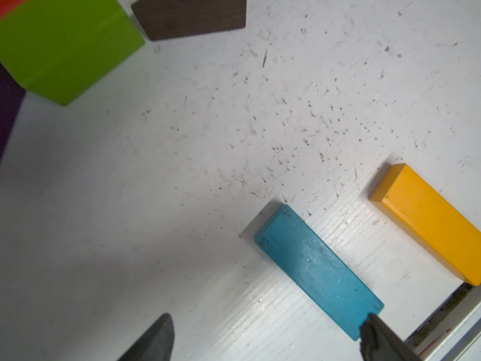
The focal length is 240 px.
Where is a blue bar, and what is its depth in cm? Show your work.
Pixel: (287, 240)
Edges: (302, 289), (336, 255)
Apparent span = √((336 - 302)² + (289 - 255)²) = 48 px
Physical span ≈ 2.9 cm
Distance = focal length × physical span / apparent span = 240 × 2.9 / 48 = 14.5 cm
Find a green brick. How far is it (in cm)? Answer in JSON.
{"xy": [68, 34], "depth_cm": 11.4}
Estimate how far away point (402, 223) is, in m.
0.16
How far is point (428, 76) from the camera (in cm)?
16.8
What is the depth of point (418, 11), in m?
0.17
